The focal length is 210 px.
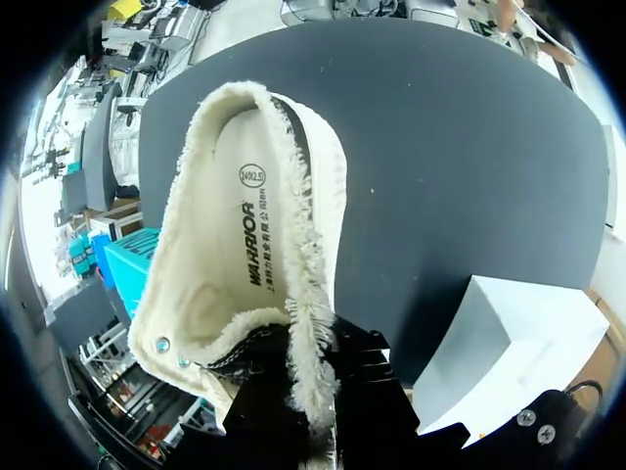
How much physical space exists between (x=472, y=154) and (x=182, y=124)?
1.644 feet

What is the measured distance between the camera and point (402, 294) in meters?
0.283

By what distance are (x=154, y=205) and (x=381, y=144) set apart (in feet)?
1.750

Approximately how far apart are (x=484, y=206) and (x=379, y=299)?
0.675 feet

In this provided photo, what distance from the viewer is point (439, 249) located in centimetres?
24.7

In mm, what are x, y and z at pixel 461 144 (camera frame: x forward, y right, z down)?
(194, 173, -123)

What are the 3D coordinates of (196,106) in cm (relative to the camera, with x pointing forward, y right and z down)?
(27.3, -24.1, -26.0)

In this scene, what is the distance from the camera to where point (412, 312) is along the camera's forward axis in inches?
11.35

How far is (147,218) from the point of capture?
16.65 inches

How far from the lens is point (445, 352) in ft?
0.850

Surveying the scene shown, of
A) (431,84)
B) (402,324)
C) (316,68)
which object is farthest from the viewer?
(402,324)

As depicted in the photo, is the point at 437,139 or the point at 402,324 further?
the point at 402,324

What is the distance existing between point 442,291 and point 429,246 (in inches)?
3.02

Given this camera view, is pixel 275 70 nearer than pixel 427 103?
No

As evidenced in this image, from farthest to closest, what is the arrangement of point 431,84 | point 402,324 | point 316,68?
1. point 402,324
2. point 316,68
3. point 431,84

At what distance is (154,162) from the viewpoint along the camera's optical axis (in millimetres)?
350

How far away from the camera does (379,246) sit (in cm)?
27.1

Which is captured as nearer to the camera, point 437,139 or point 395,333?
point 437,139

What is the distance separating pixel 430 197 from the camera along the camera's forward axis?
22.9cm

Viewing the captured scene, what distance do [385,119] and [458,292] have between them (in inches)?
10.30

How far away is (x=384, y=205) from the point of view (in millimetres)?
251

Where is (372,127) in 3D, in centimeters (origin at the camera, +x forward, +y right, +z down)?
(22.2, 6.1, -14.2)

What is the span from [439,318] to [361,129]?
302mm
